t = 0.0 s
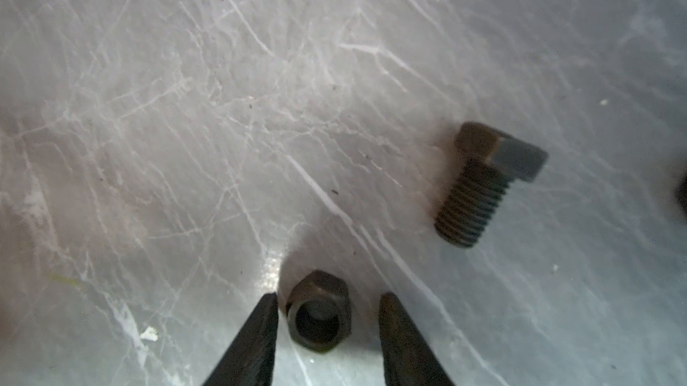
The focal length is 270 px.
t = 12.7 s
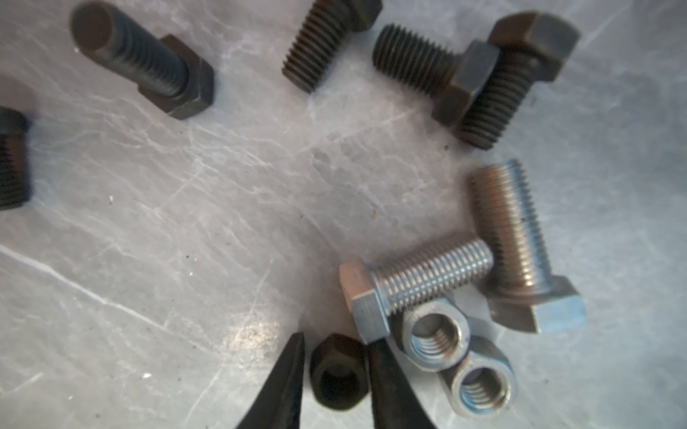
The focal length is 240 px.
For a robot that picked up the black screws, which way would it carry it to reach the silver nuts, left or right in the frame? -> Right.
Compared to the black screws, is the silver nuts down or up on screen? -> Down.
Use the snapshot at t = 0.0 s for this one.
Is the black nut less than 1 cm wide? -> No.
